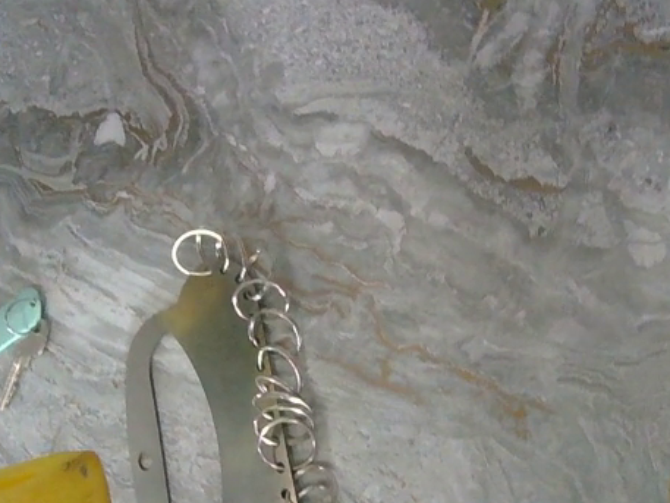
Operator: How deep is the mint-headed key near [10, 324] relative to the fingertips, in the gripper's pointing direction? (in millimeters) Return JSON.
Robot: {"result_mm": 182}
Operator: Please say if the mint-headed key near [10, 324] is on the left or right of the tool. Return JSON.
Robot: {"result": "left"}
